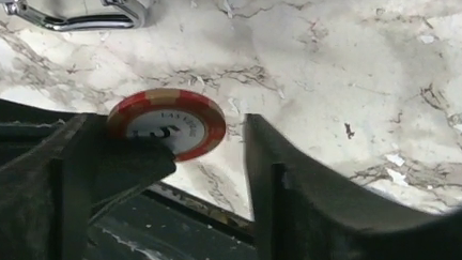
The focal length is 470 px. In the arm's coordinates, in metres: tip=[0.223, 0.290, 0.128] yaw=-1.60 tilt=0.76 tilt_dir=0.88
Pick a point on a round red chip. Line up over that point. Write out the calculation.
Round red chip: pixel (175, 116)
Going straight down, the gripper lands at: (318, 24)
Offset right in the picture ≈ 0.001 m
Offset up in the picture ≈ 0.002 m
Picture right, in the arm's axes = (cos(yaw), sin(yaw)) = (cos(-1.60), sin(-1.60)) = (-0.029, -1.000)
Picture up, in the arm's axes = (-sin(yaw), cos(yaw)) = (1.000, -0.029)
Move = offset right × picture right + offset up × picture up = 0.001 × (-0.029, -1.000) + 0.002 × (1.000, -0.029) = (0.002, -0.001) m
Target = tip + move = (0.223, 0.290) + (0.002, -0.001) = (0.225, 0.289) m
Distance to move = √(0.002² + (-0.001)²) = 0.002 m
Lined up already (within 0.02 m)? 0.002 < 0.02, so yes
